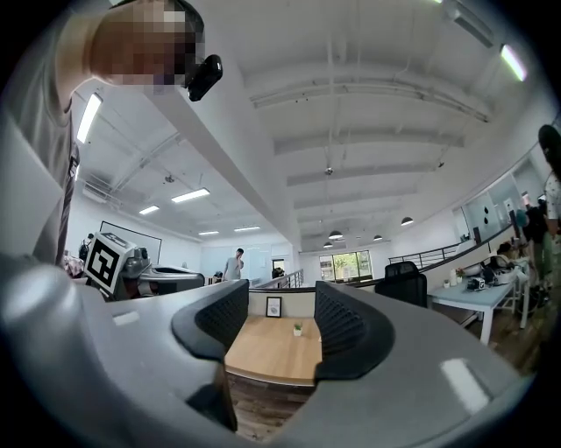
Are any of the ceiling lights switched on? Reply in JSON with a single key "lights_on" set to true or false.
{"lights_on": true}
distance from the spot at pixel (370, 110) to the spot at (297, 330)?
3.44 meters.
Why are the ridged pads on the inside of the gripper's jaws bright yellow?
The ridged pads aren't yellow; they are black.
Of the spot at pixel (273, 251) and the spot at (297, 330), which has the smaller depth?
The spot at (297, 330).
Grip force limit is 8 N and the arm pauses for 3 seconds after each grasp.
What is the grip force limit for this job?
8 N
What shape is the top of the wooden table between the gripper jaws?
Roughly rectangular
